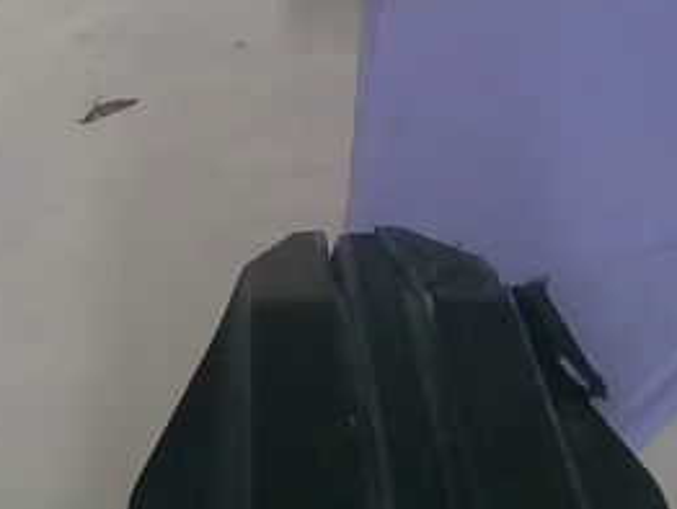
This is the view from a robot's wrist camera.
| the spot at pixel column 337, row 24 camera depth | 12.2cm |
| farthest of the spot at pixel column 161, row 461 and the spot at pixel column 102, row 112 | The spot at pixel column 102, row 112 |
| the spot at pixel column 649, row 21 camera depth | 11.2cm |
| depth at the spot at pixel column 324, row 187 | 11.0cm |
| range to the spot at pixel column 47, row 197 | 11.7cm |
| dist the spot at pixel column 649, row 21 to the spot at pixel column 161, row 461 | 7.4cm |
